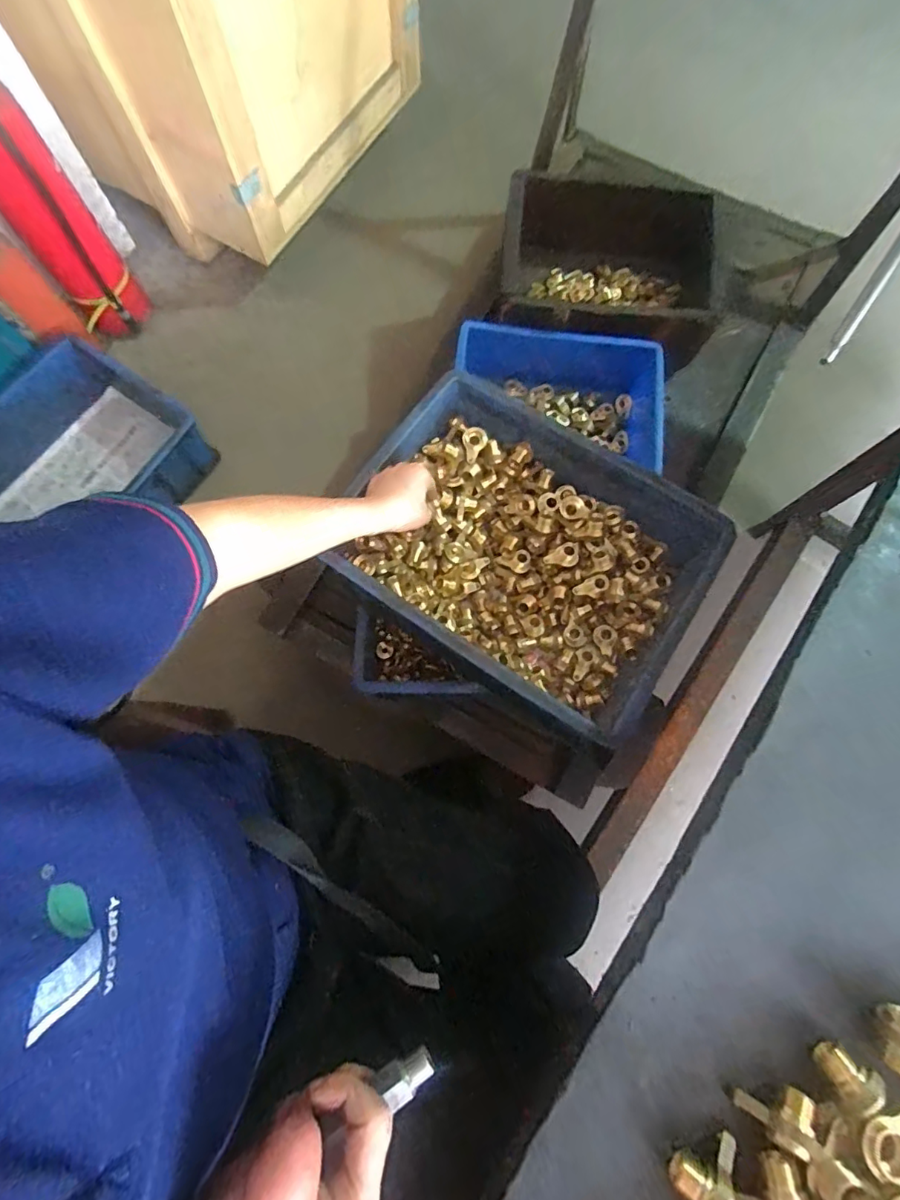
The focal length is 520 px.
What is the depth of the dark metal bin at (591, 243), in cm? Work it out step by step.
Edges: (500, 256), (713, 289)
True size ≈ 37.5 cm
Size in pixels = √((713 - 500)² + (289 - 256)²) = 216 px
Depth = focal length × true size / size in pixels = 520 × 37.5 / 216 = 90.3 cm
